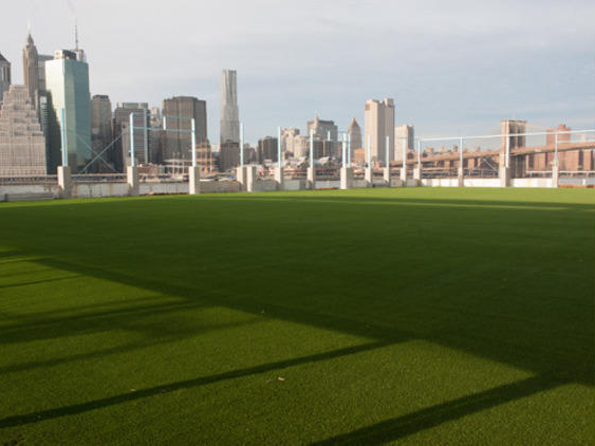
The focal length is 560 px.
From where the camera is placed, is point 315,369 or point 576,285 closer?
point 315,369

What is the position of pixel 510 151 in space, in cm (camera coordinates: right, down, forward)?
(2480, -831, 6702)

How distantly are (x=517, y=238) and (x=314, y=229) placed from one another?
451 centimetres

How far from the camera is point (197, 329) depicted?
5162mm

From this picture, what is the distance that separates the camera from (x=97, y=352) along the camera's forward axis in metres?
4.49

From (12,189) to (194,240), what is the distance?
2449 cm

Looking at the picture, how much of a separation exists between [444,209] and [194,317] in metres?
16.6

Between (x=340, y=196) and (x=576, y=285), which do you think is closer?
(x=576, y=285)

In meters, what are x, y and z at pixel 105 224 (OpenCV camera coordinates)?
(-5.34, 0.04, 15.26)

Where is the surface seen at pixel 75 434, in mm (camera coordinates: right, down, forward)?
(-1275, 1219, 3150)

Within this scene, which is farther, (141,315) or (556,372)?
(141,315)

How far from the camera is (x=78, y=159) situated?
6988 centimetres

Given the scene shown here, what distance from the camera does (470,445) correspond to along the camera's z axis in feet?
10.3

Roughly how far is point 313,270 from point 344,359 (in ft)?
12.5

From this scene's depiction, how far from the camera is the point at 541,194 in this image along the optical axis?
3340 centimetres

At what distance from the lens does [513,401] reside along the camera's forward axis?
369 cm

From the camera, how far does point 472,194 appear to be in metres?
33.9

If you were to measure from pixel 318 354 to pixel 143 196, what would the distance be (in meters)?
33.5

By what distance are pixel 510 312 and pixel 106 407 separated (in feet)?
13.5

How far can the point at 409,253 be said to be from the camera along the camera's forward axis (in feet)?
32.1

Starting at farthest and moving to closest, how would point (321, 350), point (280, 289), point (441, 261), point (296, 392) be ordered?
point (441, 261), point (280, 289), point (321, 350), point (296, 392)

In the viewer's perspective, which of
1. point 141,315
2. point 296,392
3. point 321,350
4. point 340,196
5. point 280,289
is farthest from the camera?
point 340,196

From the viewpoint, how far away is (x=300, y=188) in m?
50.1
